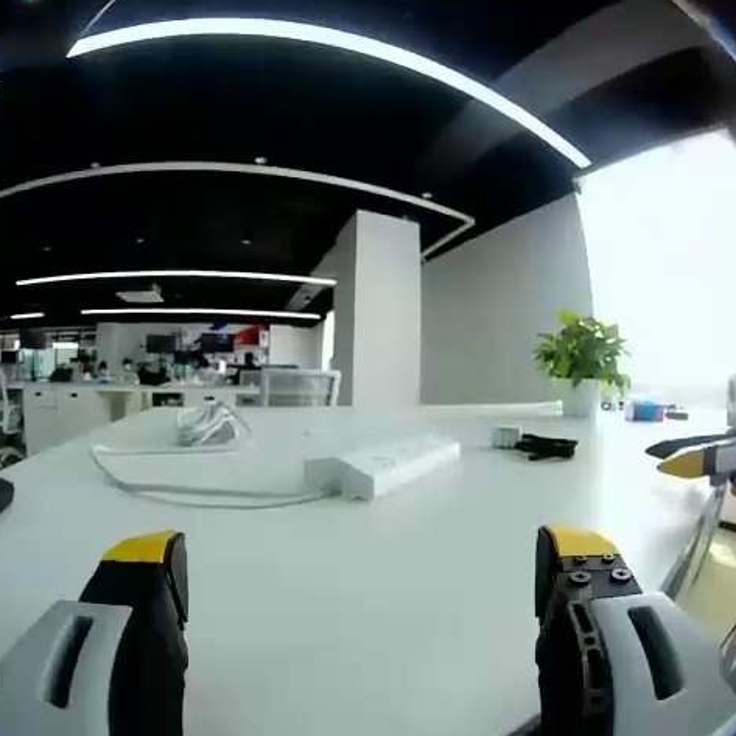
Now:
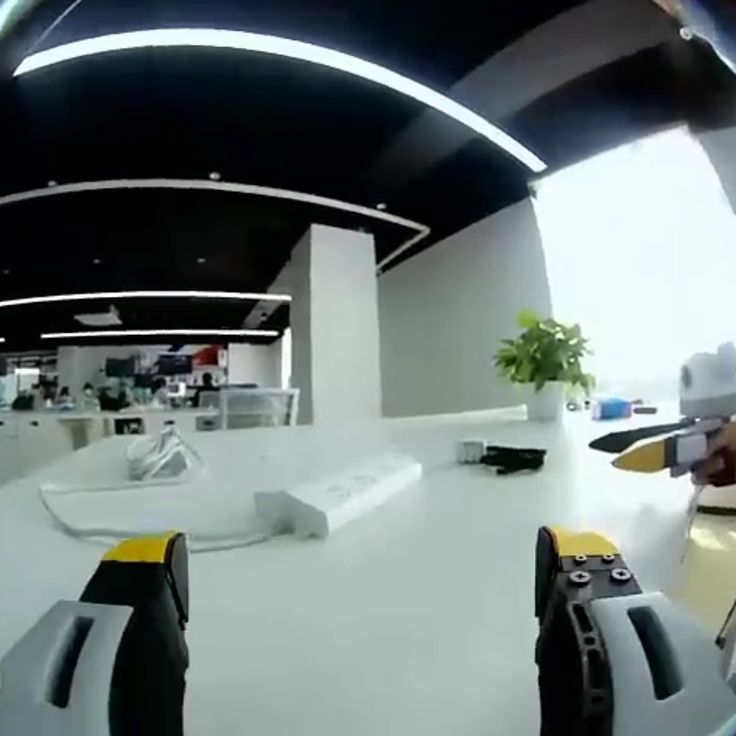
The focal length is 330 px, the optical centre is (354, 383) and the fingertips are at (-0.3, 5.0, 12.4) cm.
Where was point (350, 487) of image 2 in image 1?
[394, 458]
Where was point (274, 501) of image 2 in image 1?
[324, 467]
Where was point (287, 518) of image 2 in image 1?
[334, 483]
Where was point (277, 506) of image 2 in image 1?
[327, 471]
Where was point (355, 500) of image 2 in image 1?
[398, 470]
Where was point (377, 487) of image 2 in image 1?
[417, 461]
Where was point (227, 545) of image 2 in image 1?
[279, 503]
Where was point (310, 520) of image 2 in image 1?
[357, 484]
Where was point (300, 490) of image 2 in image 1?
[348, 456]
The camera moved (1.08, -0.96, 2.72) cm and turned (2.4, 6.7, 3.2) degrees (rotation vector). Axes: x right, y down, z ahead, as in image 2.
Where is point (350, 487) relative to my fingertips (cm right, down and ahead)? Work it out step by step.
Match in image 1: (394, 458)
Lens distortion: too large to triangulate
Depth ≈ 30.9 cm
Right of the camera ≈ -0.3 cm
Down from the camera ≈ 10.1 cm
From the fingertips = (right, down, depth) - fingertips = (-0.3, 10.1, 30.9) - (-0.3, 5.0, 12.4) = (0.0, 5.1, 18.5) cm
Would closing now pinch that exact spot? no
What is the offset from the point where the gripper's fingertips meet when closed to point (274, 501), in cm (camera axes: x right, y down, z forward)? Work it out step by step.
Match in image 1: (324, 467)
Lens distortion: too large to triangulate
Depth ≈ 28.2 cm
Right of the camera ≈ -7.3 cm
Down from the camera ≈ 10.8 cm
From the fingertips = (right, down, depth) - fingertips = (-7.3, 10.8, 28.2) - (-0.3, 5.0, 12.4) = (-7.0, 5.8, 15.8) cm
Would closing now pinch that exact spot? no
